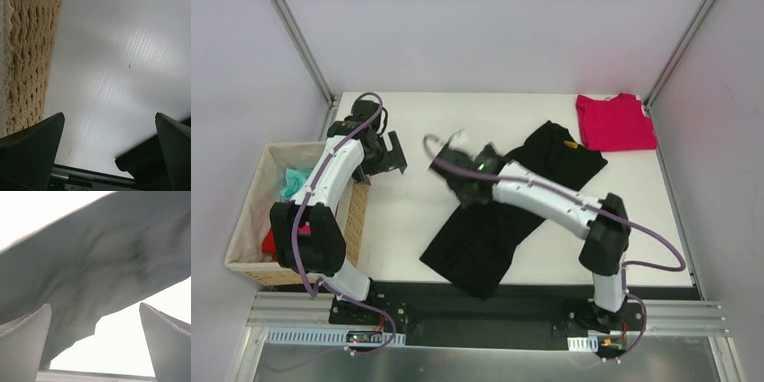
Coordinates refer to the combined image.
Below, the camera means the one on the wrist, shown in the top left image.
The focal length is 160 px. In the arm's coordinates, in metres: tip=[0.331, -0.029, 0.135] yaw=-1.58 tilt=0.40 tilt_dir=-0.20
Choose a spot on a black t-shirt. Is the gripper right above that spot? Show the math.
Black t-shirt: pixel (141, 164)
Going straight down, the gripper lands at: (104, 73)
Error right in the picture ≈ 0.080 m
Error up in the picture ≈ -0.220 m
Picture right, in the arm's axes = (cos(yaw), sin(yaw)) = (cos(-1.58), sin(-1.58)) = (-0.009, -1.000)
Picture up, in the arm's axes = (-sin(yaw), cos(yaw)) = (1.000, -0.009)
Move = error right * picture right + error up * picture up = 0.080 * (-0.009, -1.000) + (-0.220) * (1.000, -0.009) = (-0.221, -0.078) m
Target = tip + move = (0.331, -0.029) + (-0.221, -0.078) = (0.110, -0.107) m
Length of the move = sqrt((-0.221)^2 + (-0.078)^2) = 0.234 m
Lined up (within 0.02 m)? 0.234 >= 0.02, so no
